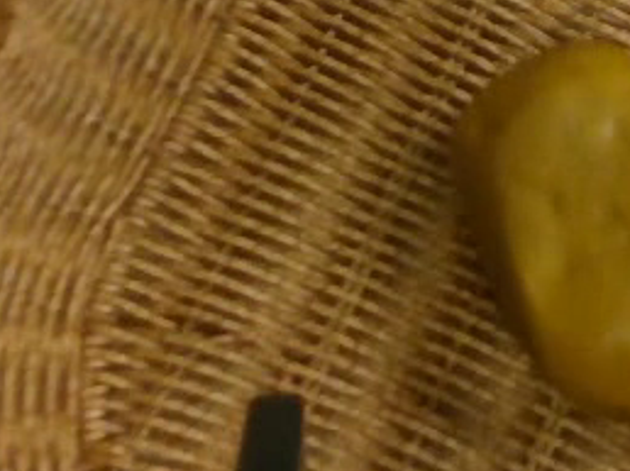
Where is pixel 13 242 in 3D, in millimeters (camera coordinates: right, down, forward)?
(-72, 2, 358)

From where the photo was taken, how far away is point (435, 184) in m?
0.379

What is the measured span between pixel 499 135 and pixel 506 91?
1.1 centimetres

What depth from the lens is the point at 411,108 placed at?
384mm

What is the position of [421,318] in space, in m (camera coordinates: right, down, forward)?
(0.027, 0.021, 0.370)

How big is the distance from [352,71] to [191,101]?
43 millimetres

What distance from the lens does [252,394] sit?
36.6 cm

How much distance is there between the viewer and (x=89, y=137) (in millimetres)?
372

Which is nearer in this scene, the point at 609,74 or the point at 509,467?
the point at 609,74

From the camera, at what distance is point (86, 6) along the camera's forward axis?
14.46 inches

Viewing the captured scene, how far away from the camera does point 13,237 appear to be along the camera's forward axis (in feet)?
1.175

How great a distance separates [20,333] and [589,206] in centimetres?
13.9

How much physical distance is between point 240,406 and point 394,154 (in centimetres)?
7.5

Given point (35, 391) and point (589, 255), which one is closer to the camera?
point (589, 255)

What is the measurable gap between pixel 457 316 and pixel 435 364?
1.3 centimetres

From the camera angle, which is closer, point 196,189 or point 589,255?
point 589,255

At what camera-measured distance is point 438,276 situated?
1.222 ft

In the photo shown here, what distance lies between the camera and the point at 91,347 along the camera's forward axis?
367mm

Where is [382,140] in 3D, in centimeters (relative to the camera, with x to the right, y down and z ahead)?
(1.7, -2.5, 38.2)

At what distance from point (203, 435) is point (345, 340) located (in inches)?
1.64

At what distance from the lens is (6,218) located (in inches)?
14.04
